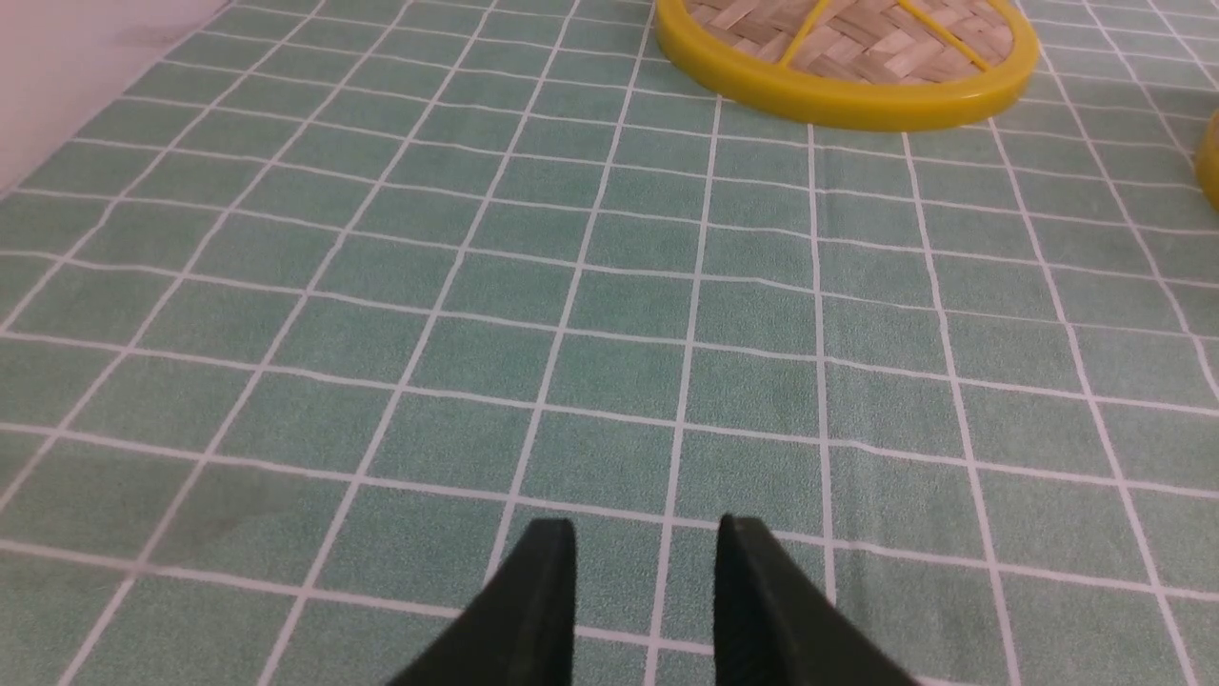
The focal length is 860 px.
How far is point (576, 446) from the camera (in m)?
0.275
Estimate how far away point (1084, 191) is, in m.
0.404
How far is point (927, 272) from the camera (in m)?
0.352
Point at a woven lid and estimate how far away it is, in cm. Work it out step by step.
Position in the image: (869, 44)
Endpoints: (724, 41), (1011, 41)
Apparent size = 1011 − 724 = 287 px
Actual size ≈ 16.4 cm
Distance from the camera = focal length × actual size ÷ apparent size = 860 × 16.4 ÷ 287 = 49.1 cm
